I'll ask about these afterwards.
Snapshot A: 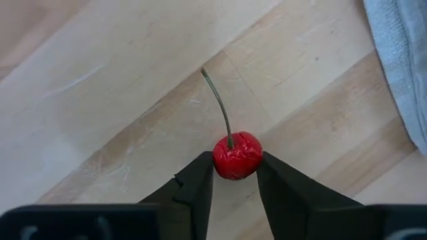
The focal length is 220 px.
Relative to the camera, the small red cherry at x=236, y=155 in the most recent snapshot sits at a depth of 95 mm.
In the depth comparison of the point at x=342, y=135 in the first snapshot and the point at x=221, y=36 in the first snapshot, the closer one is the point at x=221, y=36 in the first snapshot.
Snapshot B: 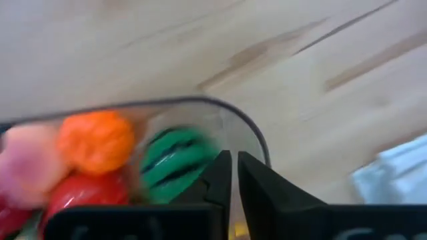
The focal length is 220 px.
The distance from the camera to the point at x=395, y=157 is 196 mm.
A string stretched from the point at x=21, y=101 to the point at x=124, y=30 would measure 110 mm.
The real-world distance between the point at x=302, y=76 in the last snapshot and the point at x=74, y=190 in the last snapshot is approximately 205 mm.
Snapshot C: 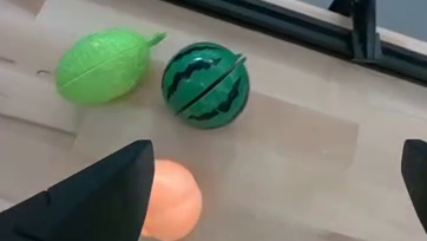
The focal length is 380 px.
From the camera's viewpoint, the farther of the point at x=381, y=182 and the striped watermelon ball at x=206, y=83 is the point at x=381, y=182.
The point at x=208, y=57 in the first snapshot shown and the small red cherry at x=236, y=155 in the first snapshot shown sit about 44 mm from each other.
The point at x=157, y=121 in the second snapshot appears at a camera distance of 192 mm.
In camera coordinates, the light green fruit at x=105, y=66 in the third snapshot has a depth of 268 mm.
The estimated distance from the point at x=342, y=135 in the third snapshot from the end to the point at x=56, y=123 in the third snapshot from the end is 143 mm.
